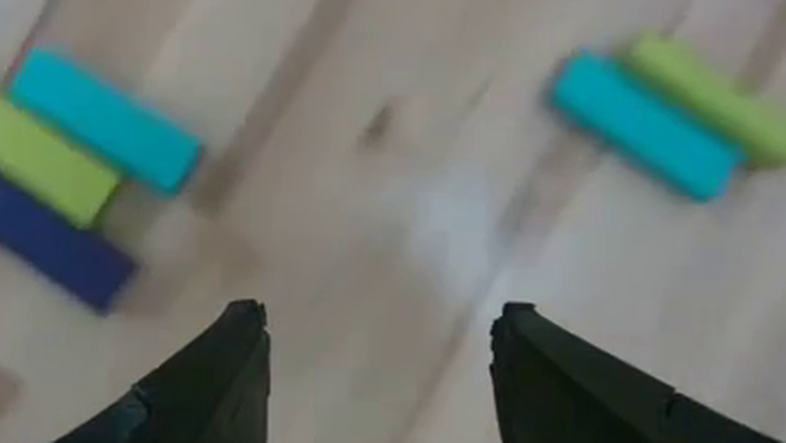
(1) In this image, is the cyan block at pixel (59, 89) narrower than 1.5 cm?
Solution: no
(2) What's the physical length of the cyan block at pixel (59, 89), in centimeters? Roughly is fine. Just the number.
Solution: 8
